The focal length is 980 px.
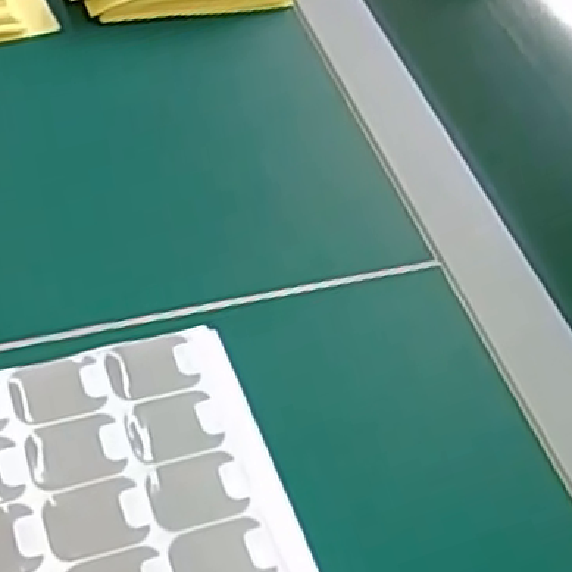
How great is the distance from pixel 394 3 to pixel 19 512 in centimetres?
51.0

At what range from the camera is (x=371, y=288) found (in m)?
0.424

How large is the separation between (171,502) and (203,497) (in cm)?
1.2

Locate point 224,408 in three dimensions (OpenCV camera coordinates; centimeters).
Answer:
(-2.4, 4.6, 37.0)

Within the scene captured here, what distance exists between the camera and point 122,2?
1.611 feet

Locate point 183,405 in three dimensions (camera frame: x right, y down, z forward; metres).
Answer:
(-0.039, 0.045, 0.368)

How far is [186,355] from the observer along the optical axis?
1.251 ft

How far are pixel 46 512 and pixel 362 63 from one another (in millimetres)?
307

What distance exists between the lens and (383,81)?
1.730ft

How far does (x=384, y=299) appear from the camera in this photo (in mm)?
425

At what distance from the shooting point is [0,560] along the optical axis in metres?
0.320

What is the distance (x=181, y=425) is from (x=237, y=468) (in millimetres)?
26

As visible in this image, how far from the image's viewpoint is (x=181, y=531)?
0.339 meters

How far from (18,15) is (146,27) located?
0.066 meters

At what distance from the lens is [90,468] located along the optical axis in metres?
0.346

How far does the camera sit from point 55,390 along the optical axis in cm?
36.2

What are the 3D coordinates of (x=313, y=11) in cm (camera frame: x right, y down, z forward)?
(1.5, -15.3, 54.6)
